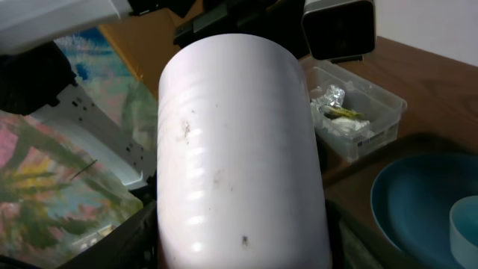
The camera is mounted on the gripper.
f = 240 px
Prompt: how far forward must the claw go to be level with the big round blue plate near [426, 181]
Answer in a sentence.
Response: Along the tool axis, the big round blue plate sits beyond the tool tip by 0.262 meters.

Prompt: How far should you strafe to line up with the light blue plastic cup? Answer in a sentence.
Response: The arm's lateral step to align the jaws with the light blue plastic cup is 0.282 meters right.

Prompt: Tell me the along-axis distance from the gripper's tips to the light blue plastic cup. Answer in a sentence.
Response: The light blue plastic cup lies ahead of the gripper tips, along the gripper axis, by 0.162 meters.

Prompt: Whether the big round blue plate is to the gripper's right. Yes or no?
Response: Yes.

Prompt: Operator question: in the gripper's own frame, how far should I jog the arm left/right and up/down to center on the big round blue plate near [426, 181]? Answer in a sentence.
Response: To center the big round blue plate near [426, 181] on the tool axis, the gripper moves 0.315 meters right and 0.169 meters down.

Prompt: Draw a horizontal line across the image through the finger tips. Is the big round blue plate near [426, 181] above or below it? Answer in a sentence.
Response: The big round blue plate near [426, 181] appears above the finger tips in the image.

